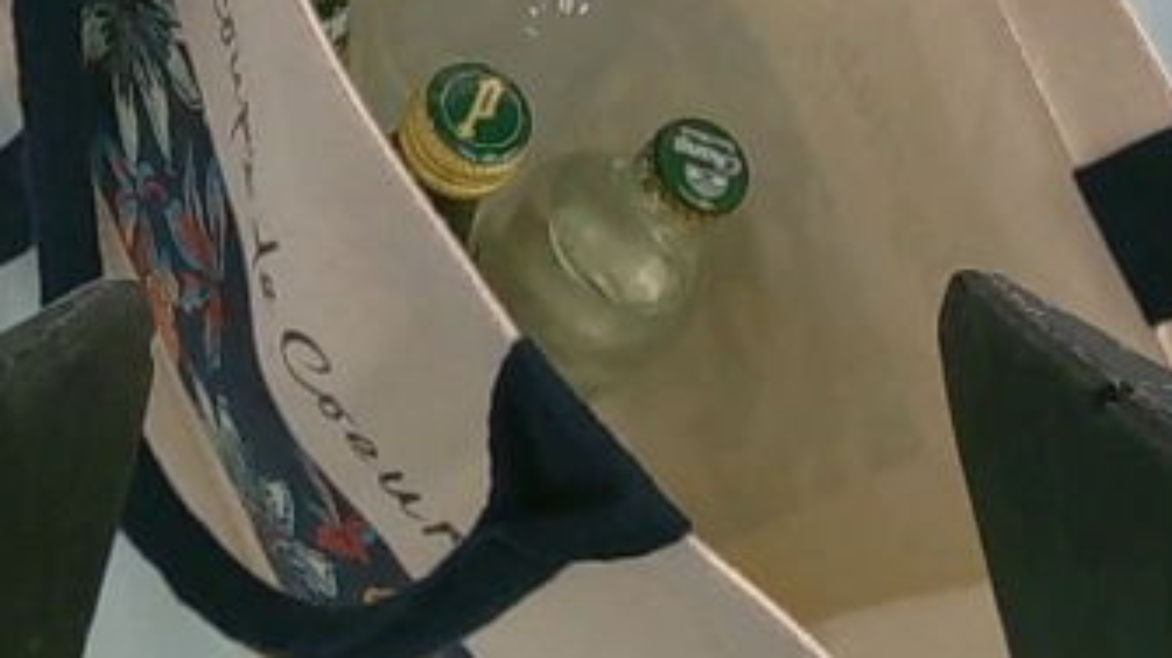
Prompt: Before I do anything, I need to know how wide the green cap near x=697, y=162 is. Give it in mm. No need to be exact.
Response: 27 millimeters.

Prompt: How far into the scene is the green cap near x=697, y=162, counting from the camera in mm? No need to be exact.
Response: 339 millimeters.

